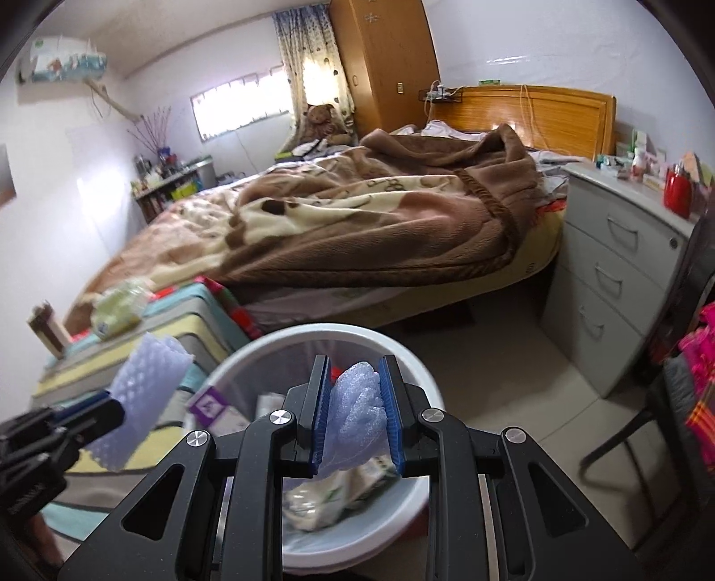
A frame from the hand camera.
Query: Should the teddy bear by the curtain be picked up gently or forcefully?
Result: Gently
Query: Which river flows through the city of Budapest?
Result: The Danube
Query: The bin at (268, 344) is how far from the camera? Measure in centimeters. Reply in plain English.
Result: The bin at (268, 344) sits about 28.7 cm away.
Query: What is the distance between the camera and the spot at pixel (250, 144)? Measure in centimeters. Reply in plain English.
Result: Maybe 218.8 cm.
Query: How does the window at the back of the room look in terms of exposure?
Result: Very bright and overexposed
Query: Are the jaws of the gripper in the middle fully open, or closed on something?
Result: They are closed around a piece of white bubble-textured wrap.
